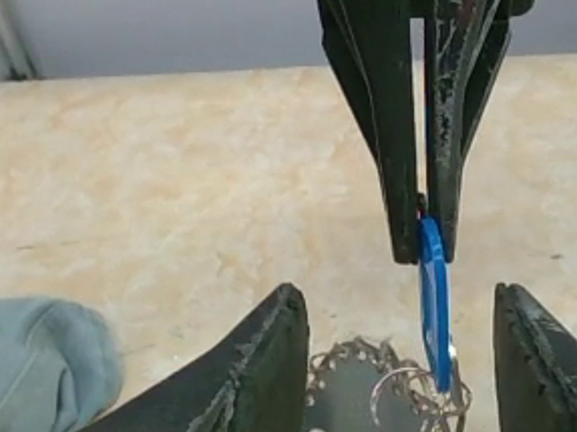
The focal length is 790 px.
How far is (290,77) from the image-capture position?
29.44 inches

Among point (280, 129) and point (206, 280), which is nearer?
point (206, 280)

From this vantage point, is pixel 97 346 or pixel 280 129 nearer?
pixel 97 346

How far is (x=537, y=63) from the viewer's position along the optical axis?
2.209 feet

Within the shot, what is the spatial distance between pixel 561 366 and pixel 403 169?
0.078m

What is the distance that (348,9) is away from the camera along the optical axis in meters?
0.167

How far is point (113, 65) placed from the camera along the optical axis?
916 mm

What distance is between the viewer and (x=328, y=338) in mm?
456

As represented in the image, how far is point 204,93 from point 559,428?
27.33 inches

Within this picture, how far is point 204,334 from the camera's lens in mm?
482

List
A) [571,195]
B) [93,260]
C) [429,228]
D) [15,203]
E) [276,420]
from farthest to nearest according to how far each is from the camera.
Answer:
[15,203] → [93,260] → [571,195] → [429,228] → [276,420]

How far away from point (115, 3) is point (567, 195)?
0.555 m

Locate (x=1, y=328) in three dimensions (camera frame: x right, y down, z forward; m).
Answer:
(-0.163, 0.065, 0.477)

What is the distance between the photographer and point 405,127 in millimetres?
171

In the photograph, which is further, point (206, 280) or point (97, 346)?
point (206, 280)

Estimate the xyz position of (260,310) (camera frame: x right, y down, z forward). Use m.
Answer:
(-0.004, 0.016, 0.134)

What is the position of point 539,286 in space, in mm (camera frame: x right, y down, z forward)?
(148, 42, 450)

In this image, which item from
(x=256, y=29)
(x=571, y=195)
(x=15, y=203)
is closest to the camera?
(x=571, y=195)

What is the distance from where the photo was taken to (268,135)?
667 mm

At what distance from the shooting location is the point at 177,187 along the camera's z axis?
24.63 inches

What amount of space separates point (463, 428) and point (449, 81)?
0.252 meters

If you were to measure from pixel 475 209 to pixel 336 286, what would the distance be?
11.2cm

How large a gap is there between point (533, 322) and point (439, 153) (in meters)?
0.059
